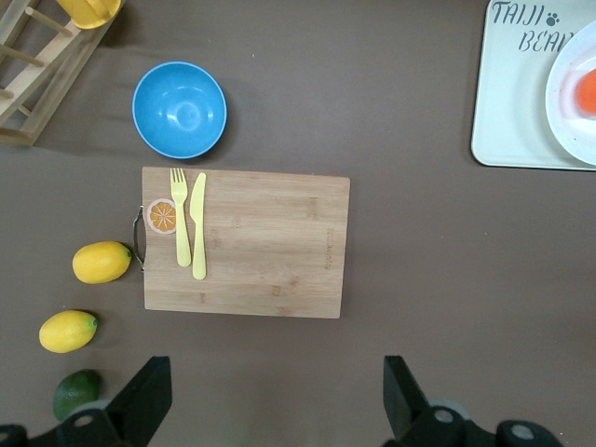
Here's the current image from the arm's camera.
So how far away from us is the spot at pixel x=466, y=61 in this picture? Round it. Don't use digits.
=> fifty-six centimetres
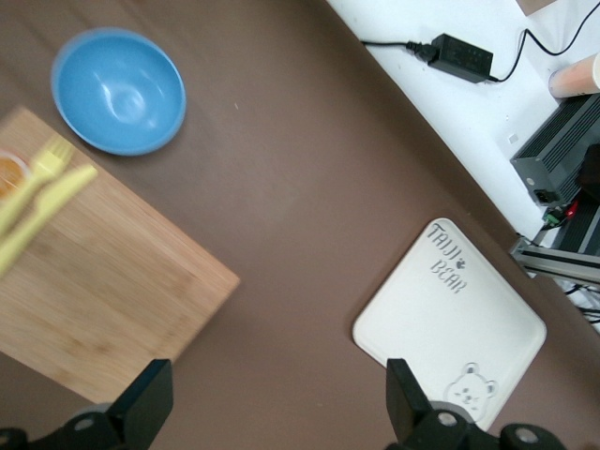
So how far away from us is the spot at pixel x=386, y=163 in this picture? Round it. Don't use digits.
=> fifty-nine centimetres
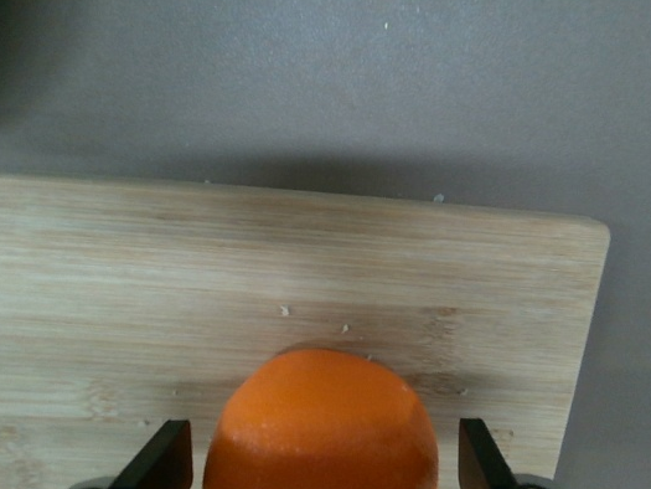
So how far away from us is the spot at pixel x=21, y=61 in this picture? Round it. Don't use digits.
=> seventeen centimetres
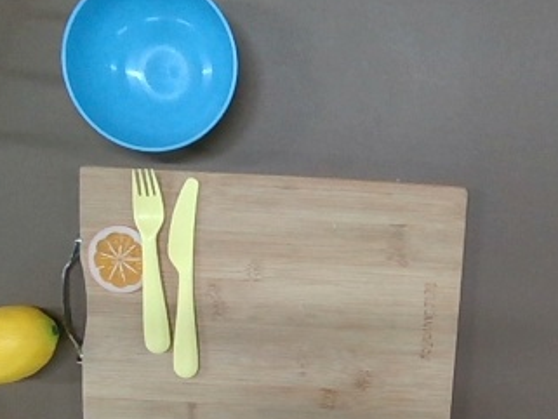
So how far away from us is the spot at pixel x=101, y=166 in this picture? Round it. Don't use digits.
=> sixty-one centimetres
